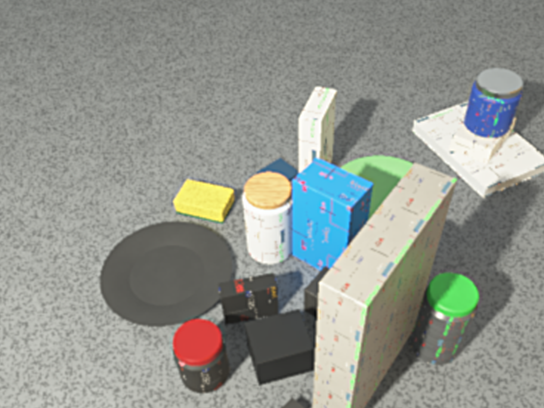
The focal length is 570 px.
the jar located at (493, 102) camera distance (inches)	41.4
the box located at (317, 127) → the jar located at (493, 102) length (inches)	12.8
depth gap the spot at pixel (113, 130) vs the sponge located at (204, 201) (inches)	8.3
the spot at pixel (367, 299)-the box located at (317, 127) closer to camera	spot at pixel (367, 299)
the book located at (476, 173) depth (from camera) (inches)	43.3
